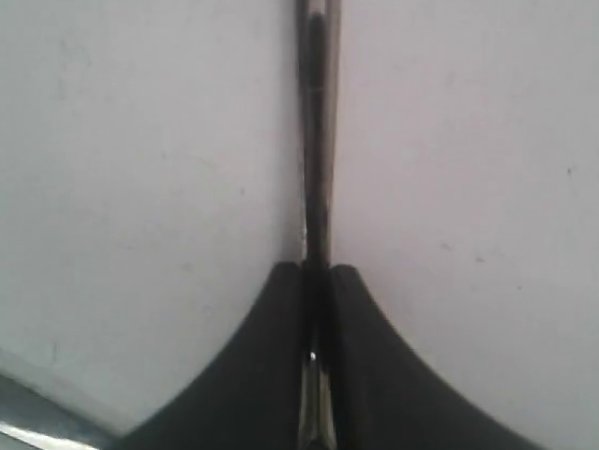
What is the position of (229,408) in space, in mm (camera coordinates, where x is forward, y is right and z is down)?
(77, -10, 26)

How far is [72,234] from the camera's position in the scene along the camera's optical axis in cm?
12.3

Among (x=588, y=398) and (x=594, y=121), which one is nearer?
(x=594, y=121)

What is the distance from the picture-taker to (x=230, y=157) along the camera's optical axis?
117 mm

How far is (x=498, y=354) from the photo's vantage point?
0.432ft

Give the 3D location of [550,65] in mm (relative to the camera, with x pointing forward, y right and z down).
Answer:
(109, 53, -34)

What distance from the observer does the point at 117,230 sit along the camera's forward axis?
4.83 inches

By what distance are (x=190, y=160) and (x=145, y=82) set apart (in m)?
0.019

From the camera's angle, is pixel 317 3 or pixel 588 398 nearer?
pixel 317 3

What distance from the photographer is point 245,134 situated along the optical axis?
115 mm

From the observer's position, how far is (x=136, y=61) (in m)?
0.110

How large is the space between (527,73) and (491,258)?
0.042m

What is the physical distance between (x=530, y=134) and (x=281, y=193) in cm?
5.6

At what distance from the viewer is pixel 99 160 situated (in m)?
0.117

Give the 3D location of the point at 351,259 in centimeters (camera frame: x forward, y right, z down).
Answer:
(12.5, 1.2, 0.8)

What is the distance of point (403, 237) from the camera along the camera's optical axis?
123 mm

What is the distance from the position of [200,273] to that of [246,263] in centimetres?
1.1

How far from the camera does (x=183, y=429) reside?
2.87 inches

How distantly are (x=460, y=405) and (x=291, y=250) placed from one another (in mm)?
59

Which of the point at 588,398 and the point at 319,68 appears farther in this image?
the point at 588,398
